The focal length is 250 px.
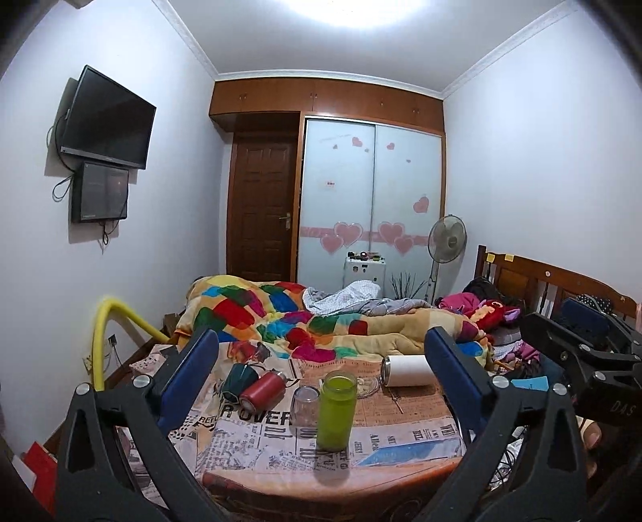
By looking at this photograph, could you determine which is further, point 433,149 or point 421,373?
point 433,149

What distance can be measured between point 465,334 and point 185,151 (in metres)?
2.400

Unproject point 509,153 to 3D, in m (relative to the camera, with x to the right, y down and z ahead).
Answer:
(1.339, -0.749, 1.255)

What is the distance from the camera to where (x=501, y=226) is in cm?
143.7

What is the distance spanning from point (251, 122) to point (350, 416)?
112.93 inches

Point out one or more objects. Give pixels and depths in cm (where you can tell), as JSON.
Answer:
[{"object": "upside-down clear glass", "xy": [304, 406]}, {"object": "newspaper-covered table", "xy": [280, 449], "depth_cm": 36.4}, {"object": "dark green cup", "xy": [238, 378], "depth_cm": 49.4}, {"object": "white cup", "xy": [407, 364], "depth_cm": 53.9}, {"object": "patchwork quilt", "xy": [280, 313], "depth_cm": 117.9}, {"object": "red cup", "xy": [261, 388], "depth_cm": 47.6}]

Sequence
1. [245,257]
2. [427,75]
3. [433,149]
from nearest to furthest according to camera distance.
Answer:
[427,75]
[433,149]
[245,257]

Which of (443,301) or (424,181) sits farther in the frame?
(424,181)

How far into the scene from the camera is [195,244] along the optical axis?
2269mm

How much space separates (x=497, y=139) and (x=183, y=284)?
2942 mm

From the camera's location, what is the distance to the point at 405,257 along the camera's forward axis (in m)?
2.433

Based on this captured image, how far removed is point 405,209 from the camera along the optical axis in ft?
7.773

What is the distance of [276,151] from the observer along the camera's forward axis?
2806mm

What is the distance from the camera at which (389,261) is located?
8.000ft

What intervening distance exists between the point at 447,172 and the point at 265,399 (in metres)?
2.612

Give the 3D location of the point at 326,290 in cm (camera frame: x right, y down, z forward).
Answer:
(4.9, 31.3, 247.8)

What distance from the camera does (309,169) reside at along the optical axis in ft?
7.544

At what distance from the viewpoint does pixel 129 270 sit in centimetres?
122.7
